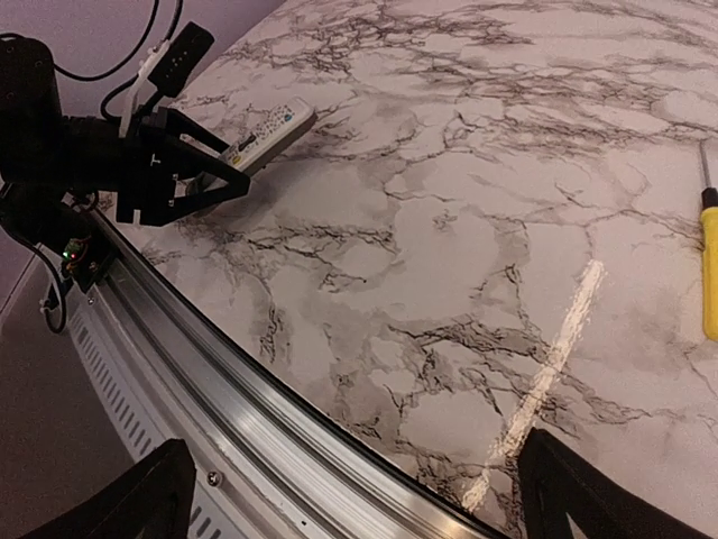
Operator: depth of point 238,299
(Unit: millimetres)
Robot: about 288 mm
Operator: depth of point 303,149
(Unit: millimetres)
Robot: about 352 mm
Operator: depth of point 137,504
(Unit: millimetres)
Robot: about 64 mm
Operator: depth of point 383,101
(Unit: millimetres)
Robot: about 345 mm
